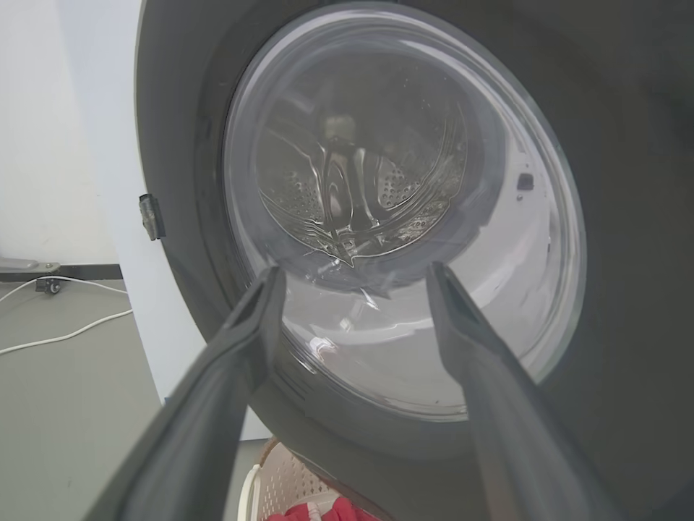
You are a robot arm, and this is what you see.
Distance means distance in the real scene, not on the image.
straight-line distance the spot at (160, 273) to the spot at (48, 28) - 28.9 inches
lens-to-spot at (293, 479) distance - 20.1 inches
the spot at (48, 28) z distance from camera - 29.7 inches
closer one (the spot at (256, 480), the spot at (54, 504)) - the spot at (256, 480)
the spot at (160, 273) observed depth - 17.4 inches
